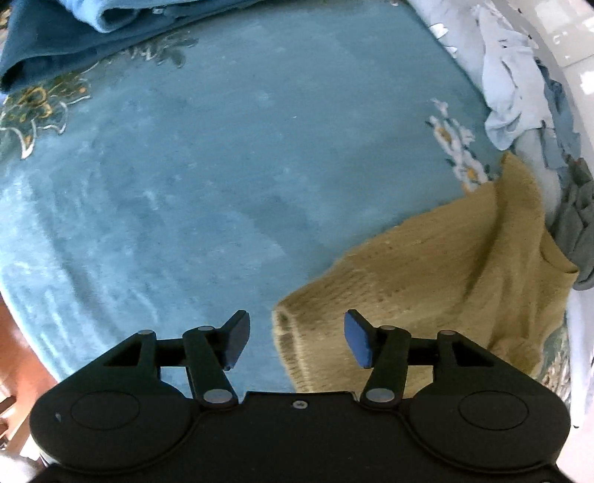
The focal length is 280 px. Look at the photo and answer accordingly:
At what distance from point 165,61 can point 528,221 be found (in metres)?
0.460

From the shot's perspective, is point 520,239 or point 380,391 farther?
point 520,239

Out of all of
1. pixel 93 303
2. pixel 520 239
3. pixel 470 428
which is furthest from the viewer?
pixel 520 239

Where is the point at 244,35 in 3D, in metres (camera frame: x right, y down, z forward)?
(-0.060, -0.221, 0.221)

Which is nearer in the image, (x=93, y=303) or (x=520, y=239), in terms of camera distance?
(x=93, y=303)

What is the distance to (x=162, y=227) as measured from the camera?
0.610 ft

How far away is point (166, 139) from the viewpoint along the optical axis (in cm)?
19.0

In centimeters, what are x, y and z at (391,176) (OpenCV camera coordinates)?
(9.1, -7.2, 26.4)

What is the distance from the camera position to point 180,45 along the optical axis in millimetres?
197

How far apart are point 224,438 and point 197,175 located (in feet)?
0.626

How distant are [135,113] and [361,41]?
277mm

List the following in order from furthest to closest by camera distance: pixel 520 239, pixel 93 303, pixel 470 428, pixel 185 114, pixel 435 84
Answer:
pixel 435 84 → pixel 520 239 → pixel 185 114 → pixel 93 303 → pixel 470 428

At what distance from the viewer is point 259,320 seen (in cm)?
20.6

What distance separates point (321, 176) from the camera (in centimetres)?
23.5

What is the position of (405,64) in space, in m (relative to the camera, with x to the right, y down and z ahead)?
(0.140, -0.247, 0.295)

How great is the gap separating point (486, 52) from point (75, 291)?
615 mm

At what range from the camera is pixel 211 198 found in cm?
20.1

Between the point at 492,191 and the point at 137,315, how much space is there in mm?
408

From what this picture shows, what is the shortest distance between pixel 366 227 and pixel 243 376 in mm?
166

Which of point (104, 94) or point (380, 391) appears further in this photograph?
point (104, 94)

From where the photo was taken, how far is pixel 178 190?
0.630 feet

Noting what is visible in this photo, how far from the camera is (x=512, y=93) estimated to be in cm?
30.1

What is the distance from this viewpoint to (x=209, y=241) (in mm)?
198
